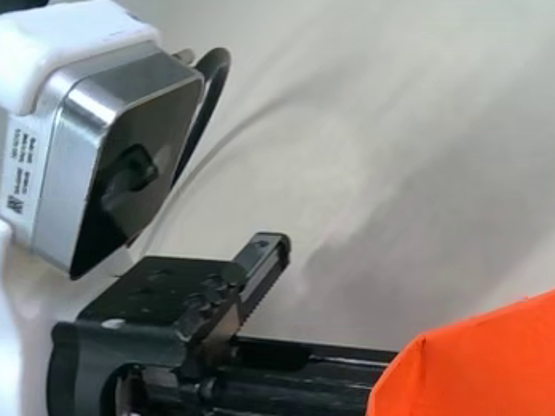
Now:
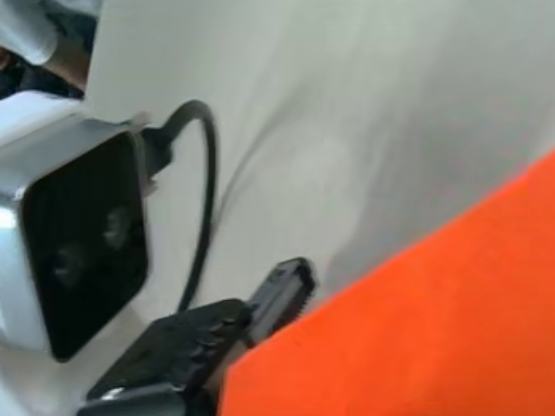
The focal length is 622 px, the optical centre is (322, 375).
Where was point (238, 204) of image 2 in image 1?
[224, 164]
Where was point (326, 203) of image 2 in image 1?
[320, 198]
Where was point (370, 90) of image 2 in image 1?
[396, 109]
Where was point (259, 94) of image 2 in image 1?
[276, 64]
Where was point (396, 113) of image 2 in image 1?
[416, 142]
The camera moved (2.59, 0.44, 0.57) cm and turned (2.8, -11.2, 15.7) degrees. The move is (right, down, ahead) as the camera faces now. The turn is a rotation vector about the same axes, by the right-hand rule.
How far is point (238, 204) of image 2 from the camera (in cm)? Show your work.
Match in image 1: (224, 164)
Lens distortion: small
Without the rotation = (224, 164) rotated by (-2.8, 11.2, -15.7) degrees = (298, 218)
Disparity in x = 298 - 238 = 60 px
Pixels from centre = 298 - 322 = -24 px
Depth = (focal length * move right - pixels from centre * move ahead) / disparity = (622 * 2.59 - (-24) * 0.57) / 60 = (1610.98 - (-13.68)) / 60 = 1624.66 / 60 = 27.1 cm
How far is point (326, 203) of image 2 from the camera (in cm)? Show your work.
Match in image 1: (320, 198)
Lens distortion: small
Without the rotation = (320, 198) rotated by (-2.8, 11.2, -15.7) degrees = (397, 219)
Disparity in x = 397 - 326 = 71 px
Pixels from centre = 397 - 322 = 75 px
Depth = (focal length * move right - pixels from centre * move ahead) / disparity = (622 * 2.59 - 75 * 0.57) / 71 = (1610.98 - 42.75) / 71 = 1568.23 / 71 = 22.1 cm
